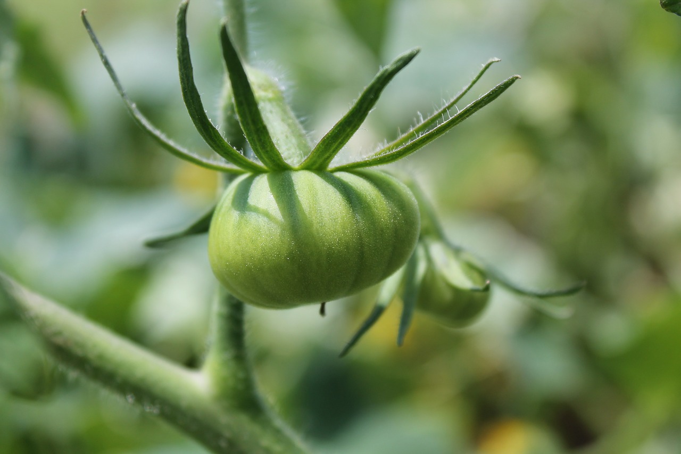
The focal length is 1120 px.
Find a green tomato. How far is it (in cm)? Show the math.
Pixel: (310, 235)
Endpoints: (208, 249), (418, 219)
Size in the image = √((418 − 208)² + (249 − 219)²) = 212 px
Real size ≈ 3.0 cm
Distance = focal length × real size ÷ size in the image = 1120 × 3.0 ÷ 212 = 15.8 cm
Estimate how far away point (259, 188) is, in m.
0.160
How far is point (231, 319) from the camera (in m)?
0.194
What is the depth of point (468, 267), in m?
0.194
